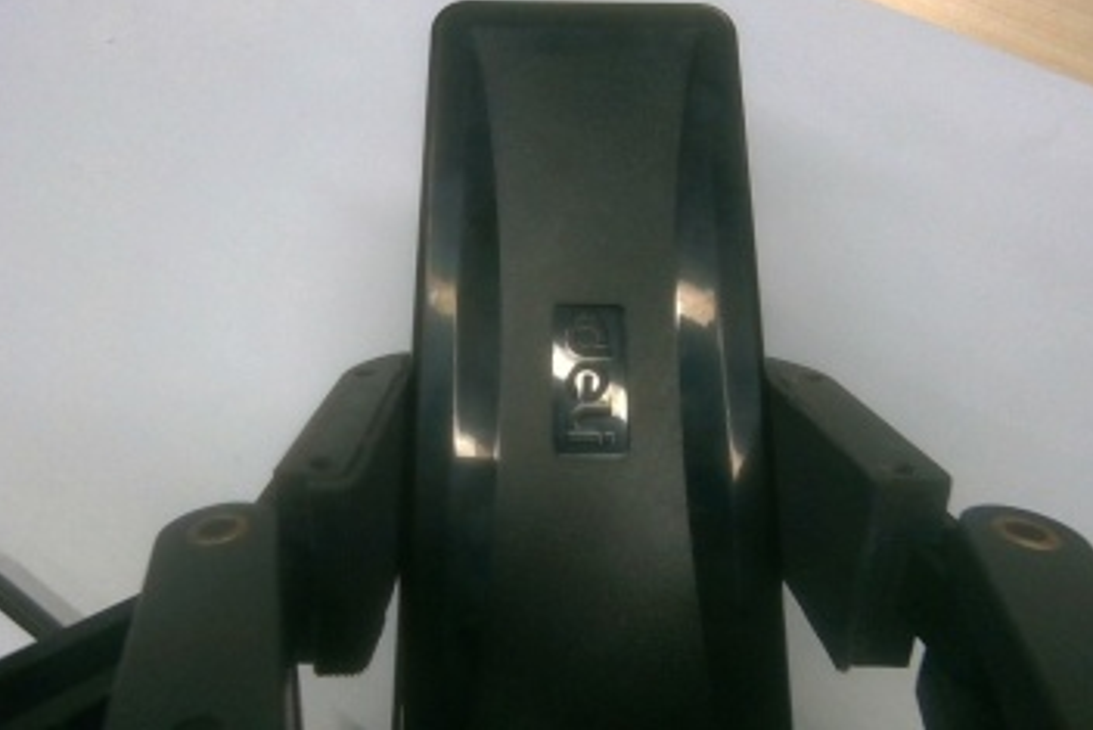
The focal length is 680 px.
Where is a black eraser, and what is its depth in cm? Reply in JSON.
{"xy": [579, 358], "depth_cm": 8.4}
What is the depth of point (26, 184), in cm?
18.5
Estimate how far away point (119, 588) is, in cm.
14.5
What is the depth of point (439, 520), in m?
0.08
